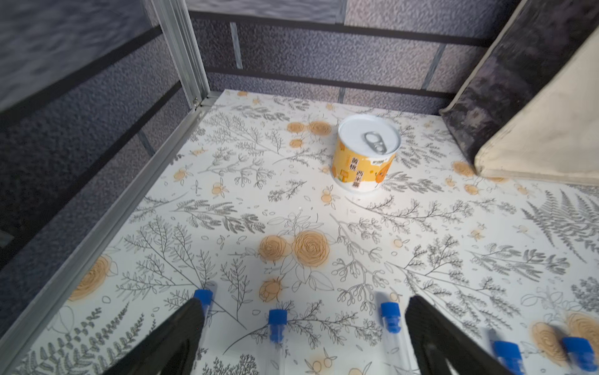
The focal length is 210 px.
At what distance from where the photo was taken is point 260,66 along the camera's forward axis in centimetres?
40.4

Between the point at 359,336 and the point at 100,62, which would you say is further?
the point at 100,62

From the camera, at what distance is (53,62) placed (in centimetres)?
21.7

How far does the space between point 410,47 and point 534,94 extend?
0.587 feet

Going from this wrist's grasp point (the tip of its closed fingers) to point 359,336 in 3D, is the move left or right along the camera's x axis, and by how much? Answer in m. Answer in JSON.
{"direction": "right", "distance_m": 0.048}

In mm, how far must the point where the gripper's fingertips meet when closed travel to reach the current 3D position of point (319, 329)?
108

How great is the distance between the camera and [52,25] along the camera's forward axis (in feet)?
0.698

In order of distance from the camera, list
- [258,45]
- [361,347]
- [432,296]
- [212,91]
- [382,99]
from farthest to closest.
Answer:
[212,91], [382,99], [258,45], [432,296], [361,347]

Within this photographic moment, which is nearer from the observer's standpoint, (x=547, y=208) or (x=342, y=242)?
(x=342, y=242)

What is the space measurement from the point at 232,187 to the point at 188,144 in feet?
0.367

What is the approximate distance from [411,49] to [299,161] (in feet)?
0.875

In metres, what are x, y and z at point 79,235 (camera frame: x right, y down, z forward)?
(-0.282, 0.058, 0.266)

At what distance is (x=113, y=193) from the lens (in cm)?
30.6

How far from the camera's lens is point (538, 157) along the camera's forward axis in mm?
287

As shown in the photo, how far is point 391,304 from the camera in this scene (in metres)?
0.183

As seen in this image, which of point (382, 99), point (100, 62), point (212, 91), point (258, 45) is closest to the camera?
point (100, 62)

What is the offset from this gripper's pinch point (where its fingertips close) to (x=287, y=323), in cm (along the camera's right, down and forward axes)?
(-1.3, 6.1, 8.7)

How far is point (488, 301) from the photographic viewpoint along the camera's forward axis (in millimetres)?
201

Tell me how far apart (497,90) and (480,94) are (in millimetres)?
22

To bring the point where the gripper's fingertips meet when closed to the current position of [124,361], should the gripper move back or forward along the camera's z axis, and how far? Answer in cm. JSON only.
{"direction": "back", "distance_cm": 3.5}

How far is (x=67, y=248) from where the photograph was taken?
25.3 cm

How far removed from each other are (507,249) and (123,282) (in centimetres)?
39.9

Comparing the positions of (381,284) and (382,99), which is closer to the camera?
(381,284)

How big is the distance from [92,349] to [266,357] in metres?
0.137

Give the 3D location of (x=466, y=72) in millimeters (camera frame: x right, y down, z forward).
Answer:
(287, -187, 368)

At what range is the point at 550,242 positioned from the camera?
0.243 m

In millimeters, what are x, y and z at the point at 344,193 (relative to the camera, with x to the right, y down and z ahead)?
(54, 9, 273)
